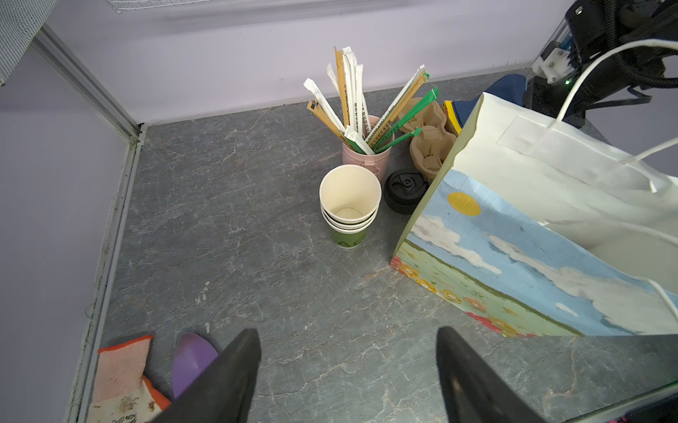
the pink bucket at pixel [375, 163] forward separation from the fingertips along the gripper's axis = 35.1 cm.
TCP lateral offset to the pink bucket = Right 6.2 cm.
